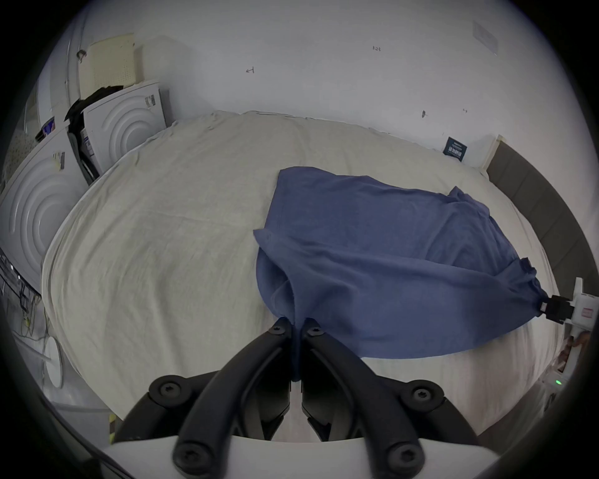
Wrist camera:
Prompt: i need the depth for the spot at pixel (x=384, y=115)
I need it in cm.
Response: 74.1 centimetres

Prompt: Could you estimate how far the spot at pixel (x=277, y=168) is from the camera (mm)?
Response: 348 millimetres

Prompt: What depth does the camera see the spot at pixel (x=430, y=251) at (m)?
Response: 0.221 metres

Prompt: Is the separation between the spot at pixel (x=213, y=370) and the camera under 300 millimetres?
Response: yes

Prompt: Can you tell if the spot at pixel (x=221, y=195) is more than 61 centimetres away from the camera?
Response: no

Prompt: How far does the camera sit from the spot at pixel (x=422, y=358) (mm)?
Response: 137 millimetres

